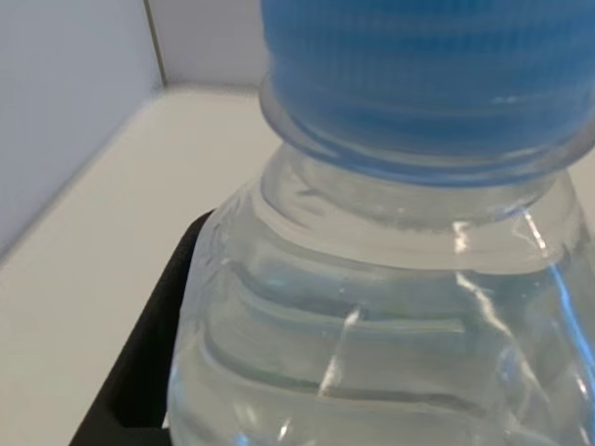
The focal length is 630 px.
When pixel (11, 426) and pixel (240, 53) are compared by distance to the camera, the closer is pixel (11, 426).
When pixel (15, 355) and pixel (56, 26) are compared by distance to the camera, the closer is pixel (15, 355).
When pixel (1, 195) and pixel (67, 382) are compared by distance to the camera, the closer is pixel (67, 382).
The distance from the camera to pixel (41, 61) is 0.369 m.
